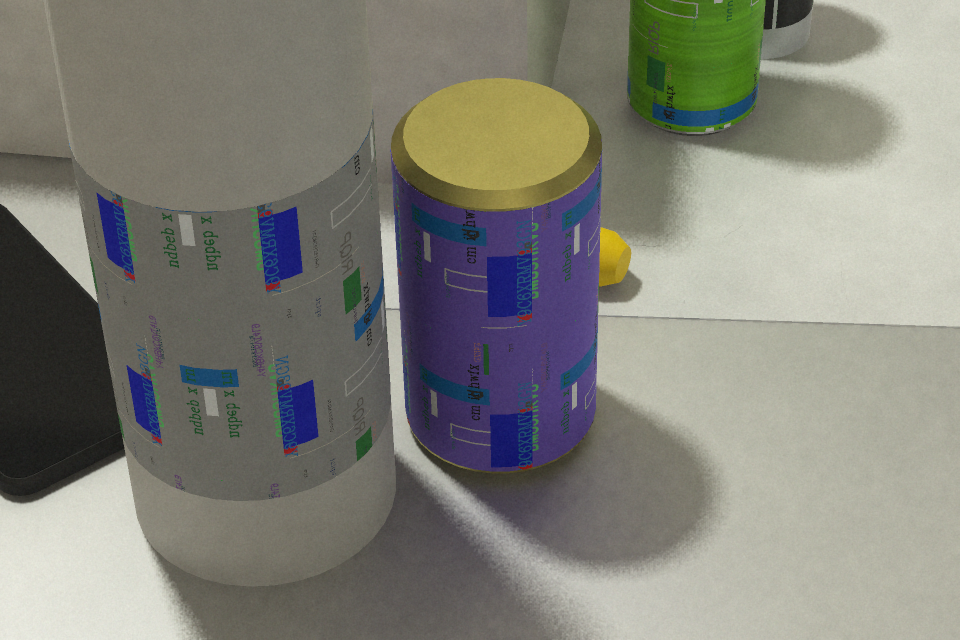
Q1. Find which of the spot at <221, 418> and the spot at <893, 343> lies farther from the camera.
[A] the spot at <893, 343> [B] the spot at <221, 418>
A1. [A]

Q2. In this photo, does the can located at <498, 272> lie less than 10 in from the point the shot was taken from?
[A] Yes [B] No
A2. [B]

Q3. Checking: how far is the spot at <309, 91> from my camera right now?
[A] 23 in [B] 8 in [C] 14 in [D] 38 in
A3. [A]

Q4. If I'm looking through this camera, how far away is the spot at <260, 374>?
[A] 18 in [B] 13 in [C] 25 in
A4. [C]

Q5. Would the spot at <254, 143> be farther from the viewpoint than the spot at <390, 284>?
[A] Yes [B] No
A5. [B]

